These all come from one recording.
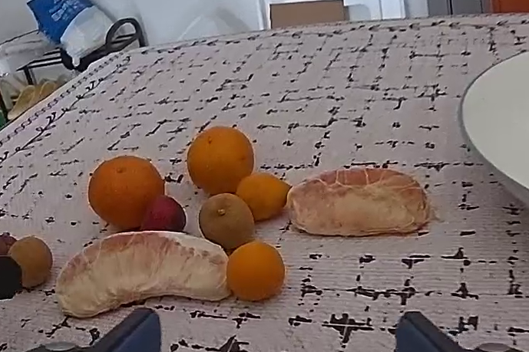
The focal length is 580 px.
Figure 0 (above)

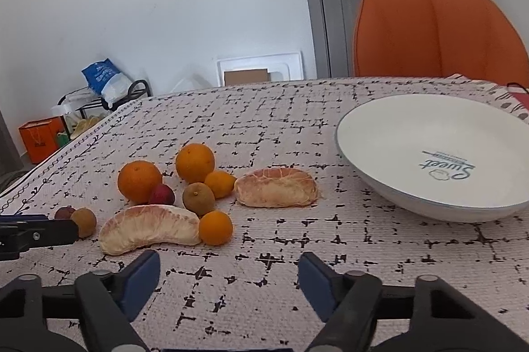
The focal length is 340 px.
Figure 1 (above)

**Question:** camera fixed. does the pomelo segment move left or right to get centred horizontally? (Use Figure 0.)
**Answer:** right

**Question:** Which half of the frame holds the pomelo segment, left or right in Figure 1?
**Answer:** left

